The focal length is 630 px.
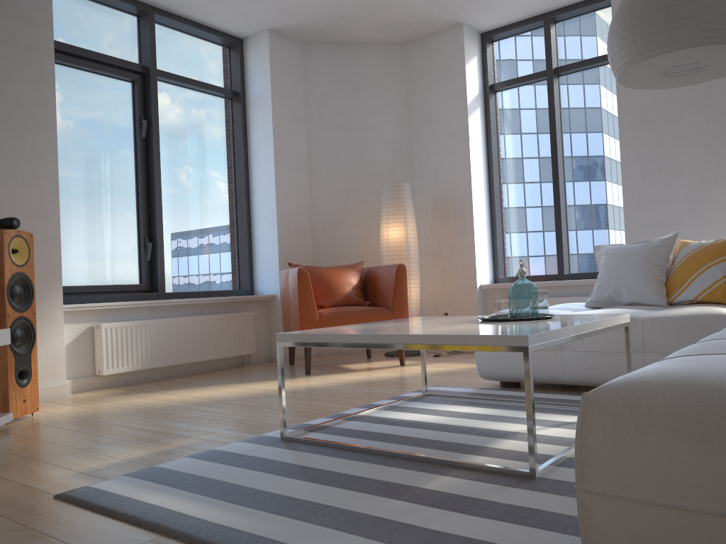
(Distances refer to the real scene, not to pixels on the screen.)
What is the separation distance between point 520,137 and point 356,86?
5.37ft

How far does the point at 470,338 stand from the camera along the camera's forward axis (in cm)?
202

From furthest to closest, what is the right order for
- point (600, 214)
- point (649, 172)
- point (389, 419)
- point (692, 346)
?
point (600, 214), point (649, 172), point (389, 419), point (692, 346)

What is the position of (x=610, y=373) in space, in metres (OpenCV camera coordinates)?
(1.25, 0.51, 3.18)

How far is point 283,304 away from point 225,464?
2.90 m

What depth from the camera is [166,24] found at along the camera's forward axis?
5350 millimetres

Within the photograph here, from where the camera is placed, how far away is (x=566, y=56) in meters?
5.63

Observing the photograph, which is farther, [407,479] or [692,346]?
[407,479]

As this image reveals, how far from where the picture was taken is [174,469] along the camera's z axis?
86.4 inches

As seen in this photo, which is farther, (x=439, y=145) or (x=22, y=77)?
(x=439, y=145)

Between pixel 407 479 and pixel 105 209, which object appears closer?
pixel 407 479

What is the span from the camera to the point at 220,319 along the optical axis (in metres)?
5.12

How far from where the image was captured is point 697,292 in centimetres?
343

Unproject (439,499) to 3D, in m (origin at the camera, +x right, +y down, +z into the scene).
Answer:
(0.21, 0.64, 1.76)

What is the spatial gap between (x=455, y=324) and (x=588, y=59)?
12.6ft

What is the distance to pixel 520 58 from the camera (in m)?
5.90

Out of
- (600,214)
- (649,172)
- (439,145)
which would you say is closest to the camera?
(649,172)

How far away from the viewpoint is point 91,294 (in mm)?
4683

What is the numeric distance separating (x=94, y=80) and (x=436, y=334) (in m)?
3.94

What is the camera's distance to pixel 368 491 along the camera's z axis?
185cm

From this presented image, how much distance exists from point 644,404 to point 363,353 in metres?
4.92

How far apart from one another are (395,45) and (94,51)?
9.06 ft

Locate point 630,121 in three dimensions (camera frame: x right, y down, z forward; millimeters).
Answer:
(2068, -1164, 4857)
